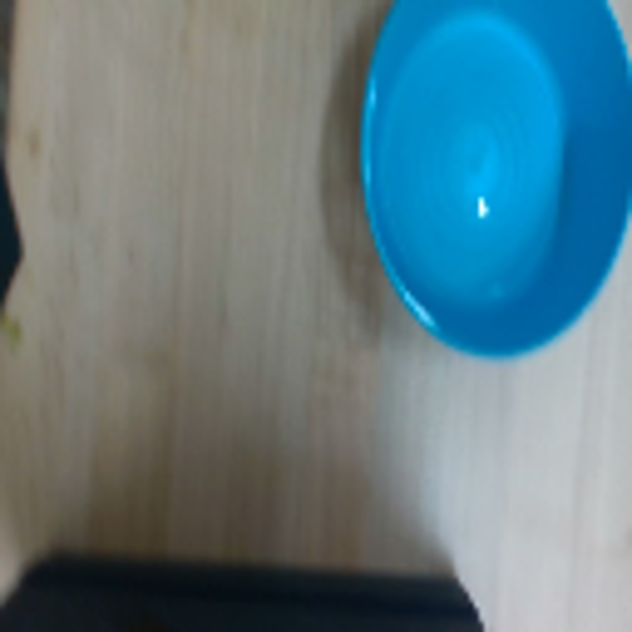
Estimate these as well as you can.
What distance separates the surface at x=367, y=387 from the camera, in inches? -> Around 12.0 inches.
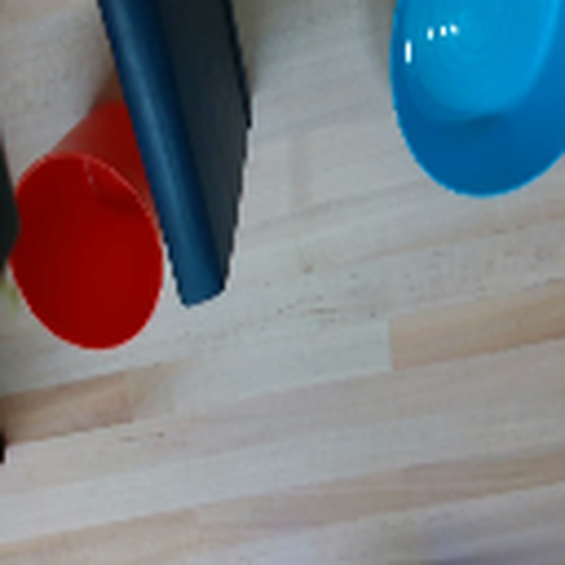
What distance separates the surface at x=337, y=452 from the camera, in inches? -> Around 16.4 inches.
